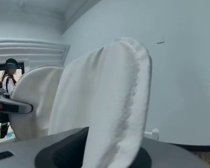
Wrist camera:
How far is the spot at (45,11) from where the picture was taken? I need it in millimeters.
1900 mm from the camera.
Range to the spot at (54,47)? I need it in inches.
That's 79.3 in.
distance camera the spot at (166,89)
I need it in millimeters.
1018 mm, roughly.
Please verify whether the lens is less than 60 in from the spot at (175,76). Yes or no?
yes
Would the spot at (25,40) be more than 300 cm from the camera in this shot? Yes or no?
no
